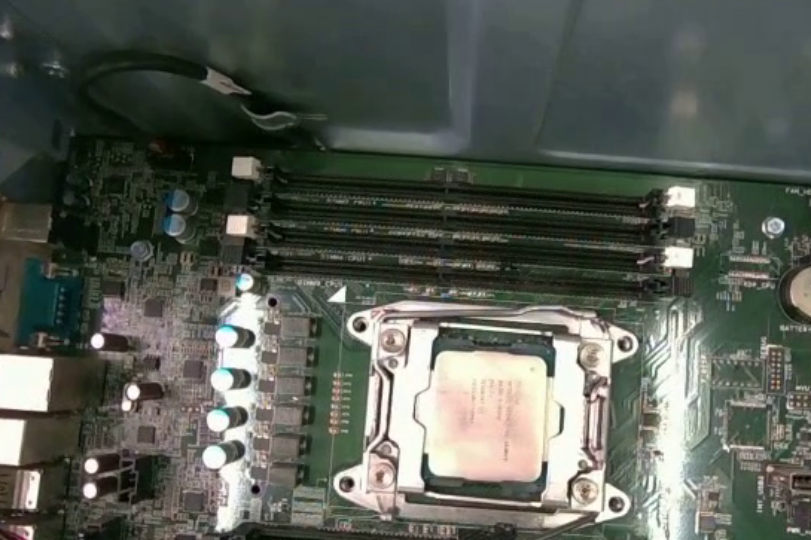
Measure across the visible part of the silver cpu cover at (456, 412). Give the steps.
Actual size ≈ 8.2 cm
Edge pixels: (368, 408), (608, 420)
Size in the image = sqrt((608 - 368)^2 + (420 - 408)^2) = 240 px
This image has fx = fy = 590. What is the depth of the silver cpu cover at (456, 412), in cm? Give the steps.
Distance from the camera = focal length * actual size / size in the image = 590 * 8.2 / 240 = 20.2 cm
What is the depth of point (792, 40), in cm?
13.2
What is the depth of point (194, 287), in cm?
21.2
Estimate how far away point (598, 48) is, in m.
0.141
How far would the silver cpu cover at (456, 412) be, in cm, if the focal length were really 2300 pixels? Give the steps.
Distance from the camera = focal length * actual size / size in the image = 2300 * 8.2 / 240 = 78.6 cm
